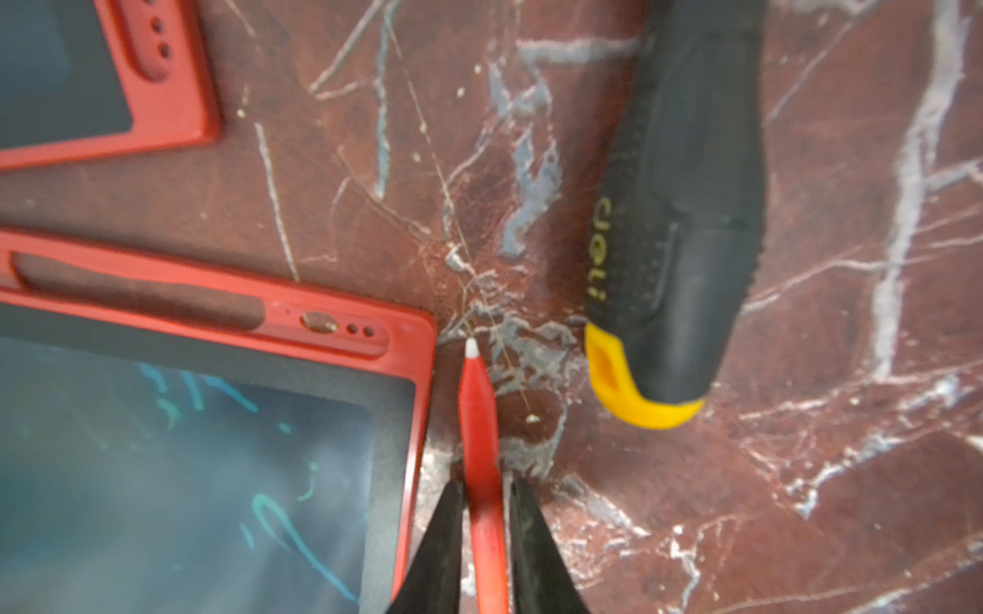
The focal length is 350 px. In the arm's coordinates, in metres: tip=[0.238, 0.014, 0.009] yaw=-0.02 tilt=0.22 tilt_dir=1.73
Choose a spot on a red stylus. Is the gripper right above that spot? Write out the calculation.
Red stylus: at (476, 395)
Where the gripper would land: (485, 498)
Gap right in the picture ≈ -0.003 m
Gap up in the picture ≈ 0.031 m
Picture right, in the arm's axes = (cos(yaw), sin(yaw)) = (cos(-0.02), sin(-0.02)) = (1.000, -0.020)
Picture up, in the arm's axes = (-sin(yaw), cos(yaw)) = (0.020, 1.000)
Move = gap right × picture right + gap up × picture up = -0.003 × (1.000, -0.020) + 0.031 × (0.020, 1.000) = (-0.002, 0.031) m
Goal = tip + move = (0.238, 0.014) + (-0.002, 0.031) = (0.236, 0.045) m
Length of the move = √((-0.002)² + 0.031²) = 0.031 m
Lined up (within 0.02 m)? 0.031 ≥ 0.02, so no
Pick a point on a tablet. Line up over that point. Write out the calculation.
Tablet: at (210, 465)
Where the gripper would land: (485, 498)
Gap right in the picture ≈ -0.074 m
Gap up in the picture ≈ 0.010 m
Picture right, in the arm's axes = (cos(yaw), sin(yaw)) = (cos(-0.02), sin(-0.02)) = (1.000, -0.020)
Picture up, in the arm's axes = (-sin(yaw), cos(yaw)) = (0.020, 1.000)
Move = gap right × picture right + gap up × picture up = -0.074 × (1.000, -0.020) + 0.010 × (0.020, 1.000) = (-0.074, 0.011) m
Goal = tip + move = (0.238, 0.014) + (-0.074, 0.011) = (0.164, 0.025) m
Length of the move = √((-0.074)² + 0.011²) = 0.075 m
Lined up already (within 0.02 m)? 0.075 ≥ 0.02, so no
